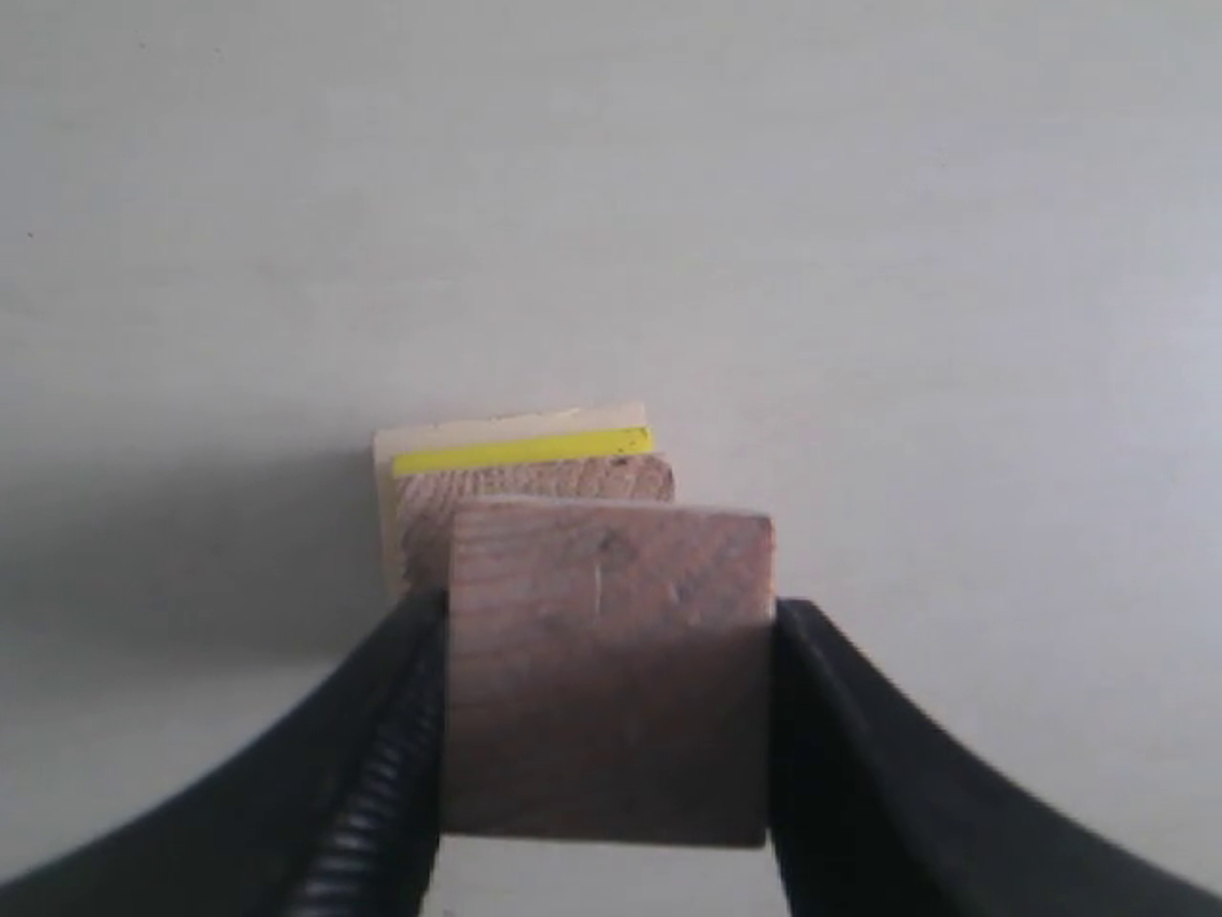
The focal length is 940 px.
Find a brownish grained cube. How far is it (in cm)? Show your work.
Pixel: (600, 606)
Edges: (602, 839), (615, 501)
Apparent size = sqrt((615 - 602)**2 + (839 - 501)**2) = 338 px
True size ~ 3.7 cm
Depth = focal length * true size / apparent size = 940 * 3.7 / 338 = 10.3 cm
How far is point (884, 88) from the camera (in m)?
0.369
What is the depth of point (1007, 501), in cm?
36.3
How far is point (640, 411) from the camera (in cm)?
27.9
